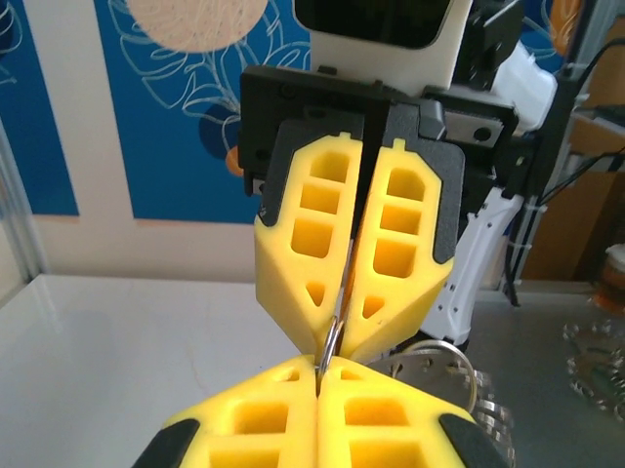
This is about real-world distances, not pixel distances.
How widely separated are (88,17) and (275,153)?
0.698m

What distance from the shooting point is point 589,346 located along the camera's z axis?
684 mm

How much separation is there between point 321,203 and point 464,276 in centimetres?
39.4

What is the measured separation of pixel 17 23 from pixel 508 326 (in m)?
1.012

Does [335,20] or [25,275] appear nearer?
[335,20]

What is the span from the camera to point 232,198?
0.760 metres

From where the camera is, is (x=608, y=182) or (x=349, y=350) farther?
(x=608, y=182)

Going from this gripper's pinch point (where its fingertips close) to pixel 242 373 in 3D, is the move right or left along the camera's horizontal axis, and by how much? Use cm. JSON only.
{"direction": "left", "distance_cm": 11.3}

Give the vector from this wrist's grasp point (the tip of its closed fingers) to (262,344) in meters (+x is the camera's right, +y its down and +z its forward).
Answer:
(-0.089, 0.158, 0.570)

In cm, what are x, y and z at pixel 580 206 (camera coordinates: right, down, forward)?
(69.1, -7.0, 98.2)

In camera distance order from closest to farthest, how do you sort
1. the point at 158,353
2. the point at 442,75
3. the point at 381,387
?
the point at 381,387, the point at 442,75, the point at 158,353

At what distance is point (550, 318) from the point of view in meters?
0.754

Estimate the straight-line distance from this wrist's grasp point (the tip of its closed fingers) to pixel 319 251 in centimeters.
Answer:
3.4

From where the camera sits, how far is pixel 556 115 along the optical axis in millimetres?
392

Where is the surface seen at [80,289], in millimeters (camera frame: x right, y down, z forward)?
(-475, 114, 778)

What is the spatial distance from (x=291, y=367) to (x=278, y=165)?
0.057 metres

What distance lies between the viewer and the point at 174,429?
0.062 m

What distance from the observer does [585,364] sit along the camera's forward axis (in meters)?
0.644

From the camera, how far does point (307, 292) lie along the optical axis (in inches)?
3.81

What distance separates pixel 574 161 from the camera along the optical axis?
0.690 meters

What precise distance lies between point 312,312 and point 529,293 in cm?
87.4

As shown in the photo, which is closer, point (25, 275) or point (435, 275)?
point (435, 275)

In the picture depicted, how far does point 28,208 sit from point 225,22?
55.0cm

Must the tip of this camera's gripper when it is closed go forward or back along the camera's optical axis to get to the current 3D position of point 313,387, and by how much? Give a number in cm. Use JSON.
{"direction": "back", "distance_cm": 1.9}

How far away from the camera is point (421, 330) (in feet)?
1.593

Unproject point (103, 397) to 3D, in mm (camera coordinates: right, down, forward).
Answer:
(-307, 240, 556)

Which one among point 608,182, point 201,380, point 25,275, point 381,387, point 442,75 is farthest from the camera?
point 608,182
